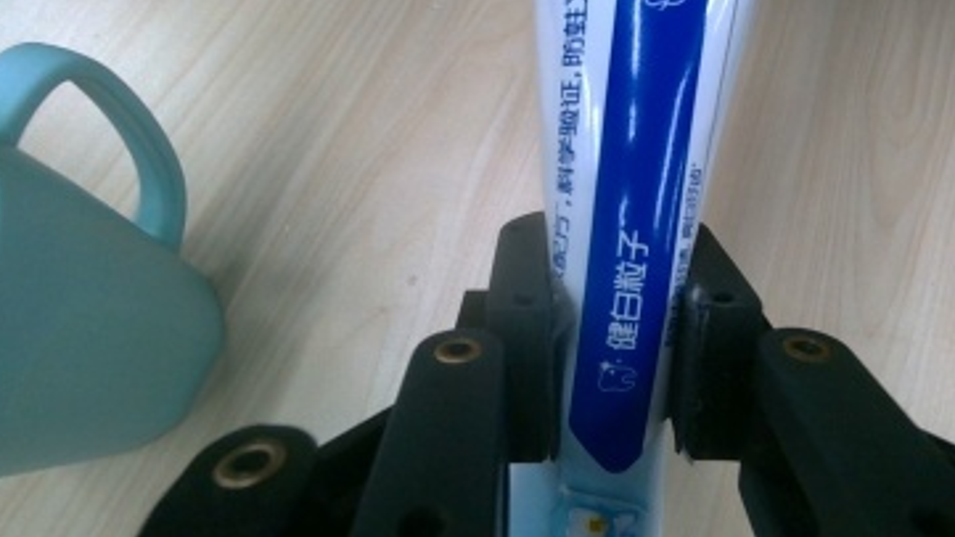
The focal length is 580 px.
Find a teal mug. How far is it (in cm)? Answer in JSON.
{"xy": [99, 308], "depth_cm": 14.5}
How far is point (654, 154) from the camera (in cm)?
7.5
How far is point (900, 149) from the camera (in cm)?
23.0
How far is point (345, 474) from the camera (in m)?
0.06
